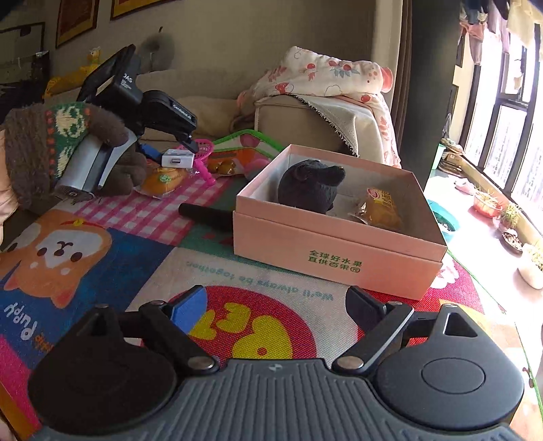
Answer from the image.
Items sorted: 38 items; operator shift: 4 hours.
> Measure the straight-line distance from the open pink cardboard box at pixel (336, 254) to the floral quilt at pixel (325, 78). Report lengths in millimeters. Tell me briefly.
Somewhere around 449 millimetres.
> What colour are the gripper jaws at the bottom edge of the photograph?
Black
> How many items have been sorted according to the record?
38 items
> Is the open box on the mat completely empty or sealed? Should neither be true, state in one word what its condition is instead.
Filled
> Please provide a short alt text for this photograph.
Black gripper jaws face a patterned play mat holding a box and assorted items, with a sofa and windows behind.
